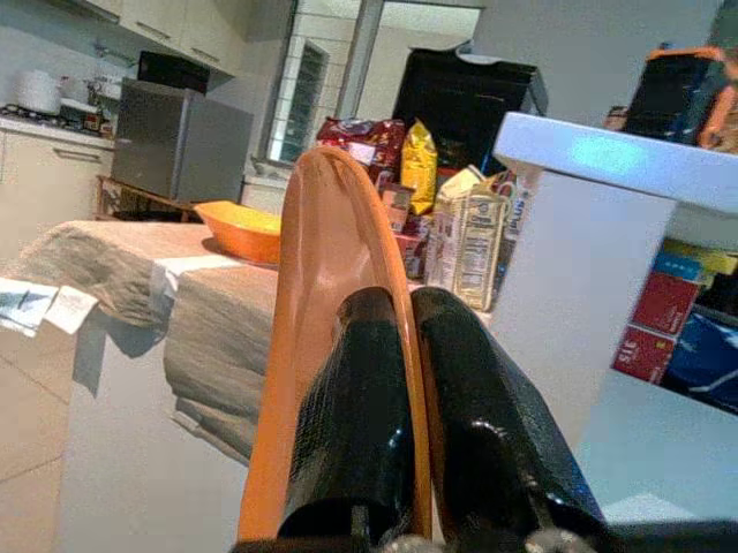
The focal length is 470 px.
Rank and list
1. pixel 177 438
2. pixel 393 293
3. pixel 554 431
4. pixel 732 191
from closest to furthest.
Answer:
pixel 554 431, pixel 393 293, pixel 732 191, pixel 177 438

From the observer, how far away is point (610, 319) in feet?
1.11

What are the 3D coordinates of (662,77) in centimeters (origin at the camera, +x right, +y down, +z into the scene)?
(24.1, -16.0, 38.1)

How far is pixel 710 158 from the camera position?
30.9cm

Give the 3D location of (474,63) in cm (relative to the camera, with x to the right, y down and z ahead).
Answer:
(21.5, -42.7, 95.1)

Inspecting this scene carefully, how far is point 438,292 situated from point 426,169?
0.81 metres

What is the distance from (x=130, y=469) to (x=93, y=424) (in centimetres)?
9.4

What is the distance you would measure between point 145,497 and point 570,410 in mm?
571

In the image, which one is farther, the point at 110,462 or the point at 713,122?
the point at 110,462

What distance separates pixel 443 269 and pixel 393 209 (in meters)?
0.13

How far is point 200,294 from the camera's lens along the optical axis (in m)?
0.53

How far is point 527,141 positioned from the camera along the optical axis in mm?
360

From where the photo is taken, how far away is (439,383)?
0.218 feet

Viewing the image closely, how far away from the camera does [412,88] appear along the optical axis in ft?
3.31

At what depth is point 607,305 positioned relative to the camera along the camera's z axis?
34.1cm

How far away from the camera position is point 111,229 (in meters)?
0.65

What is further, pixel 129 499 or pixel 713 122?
pixel 129 499
